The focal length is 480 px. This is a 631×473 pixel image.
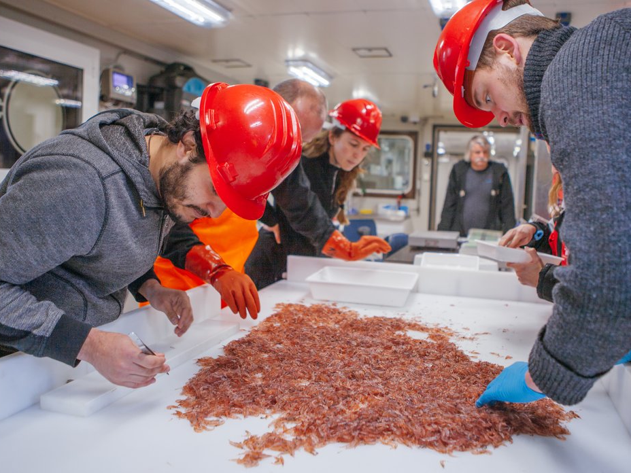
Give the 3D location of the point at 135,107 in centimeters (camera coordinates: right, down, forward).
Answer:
(-182, -132, 496)

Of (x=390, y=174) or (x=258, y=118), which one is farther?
(x=390, y=174)

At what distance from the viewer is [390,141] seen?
9077 millimetres

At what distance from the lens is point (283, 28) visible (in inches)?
160

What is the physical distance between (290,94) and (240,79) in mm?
4234

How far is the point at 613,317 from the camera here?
0.67 metres

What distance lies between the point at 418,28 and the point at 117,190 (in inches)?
132

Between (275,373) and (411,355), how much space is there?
0.43 m

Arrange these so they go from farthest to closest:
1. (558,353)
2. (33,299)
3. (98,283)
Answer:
1. (98,283)
2. (33,299)
3. (558,353)

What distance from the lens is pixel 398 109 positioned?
25.9 feet

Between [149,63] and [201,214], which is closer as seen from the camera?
[201,214]

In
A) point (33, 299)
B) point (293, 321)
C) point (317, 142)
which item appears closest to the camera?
point (33, 299)

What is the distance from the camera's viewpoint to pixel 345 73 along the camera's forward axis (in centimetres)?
561

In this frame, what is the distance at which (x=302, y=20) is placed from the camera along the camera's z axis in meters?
3.80

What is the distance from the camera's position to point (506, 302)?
2140 mm

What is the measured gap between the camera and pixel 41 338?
104cm

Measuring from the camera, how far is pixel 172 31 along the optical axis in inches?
172

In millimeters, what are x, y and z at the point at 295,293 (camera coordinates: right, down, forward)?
(-94, 272, 2289)

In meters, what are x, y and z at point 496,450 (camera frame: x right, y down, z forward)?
(0.37, 0.44, 0.95)

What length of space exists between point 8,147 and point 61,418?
9.47 ft

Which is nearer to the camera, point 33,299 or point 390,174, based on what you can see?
point 33,299

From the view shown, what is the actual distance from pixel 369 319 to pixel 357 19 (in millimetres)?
2760

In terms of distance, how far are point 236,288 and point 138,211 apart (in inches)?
20.6
